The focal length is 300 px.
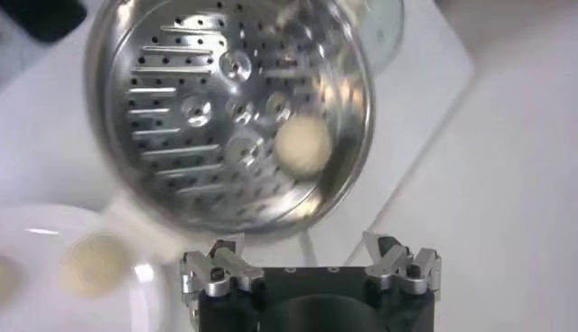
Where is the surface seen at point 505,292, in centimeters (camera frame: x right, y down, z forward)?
(32.3, 18.3, 44.4)

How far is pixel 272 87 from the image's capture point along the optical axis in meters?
0.37

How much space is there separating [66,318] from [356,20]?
2.121ft

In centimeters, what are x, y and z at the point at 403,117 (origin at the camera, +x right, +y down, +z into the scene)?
(23.9, -11.5, 63.6)

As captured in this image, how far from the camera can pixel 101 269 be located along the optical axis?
426mm

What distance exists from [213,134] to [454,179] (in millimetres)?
473

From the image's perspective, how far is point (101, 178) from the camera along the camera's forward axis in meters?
0.43

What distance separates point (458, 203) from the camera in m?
0.53

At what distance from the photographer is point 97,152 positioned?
430 mm

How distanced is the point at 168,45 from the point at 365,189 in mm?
436

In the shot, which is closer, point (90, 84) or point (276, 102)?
point (90, 84)

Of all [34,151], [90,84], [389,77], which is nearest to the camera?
[90,84]

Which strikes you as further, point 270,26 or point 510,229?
point 510,229

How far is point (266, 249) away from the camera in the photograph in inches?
21.01

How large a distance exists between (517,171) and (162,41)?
57.2cm

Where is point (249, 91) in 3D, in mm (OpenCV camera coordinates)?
(-51, -97, 361)

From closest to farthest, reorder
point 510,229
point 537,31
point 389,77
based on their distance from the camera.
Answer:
point 510,229
point 389,77
point 537,31

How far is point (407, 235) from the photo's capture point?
0.55 m

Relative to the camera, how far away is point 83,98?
422 millimetres

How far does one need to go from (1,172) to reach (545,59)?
1.04 meters

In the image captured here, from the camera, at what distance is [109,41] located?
0.28 meters

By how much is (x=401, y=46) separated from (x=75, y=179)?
0.64m

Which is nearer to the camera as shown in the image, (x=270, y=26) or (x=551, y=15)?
(x=270, y=26)
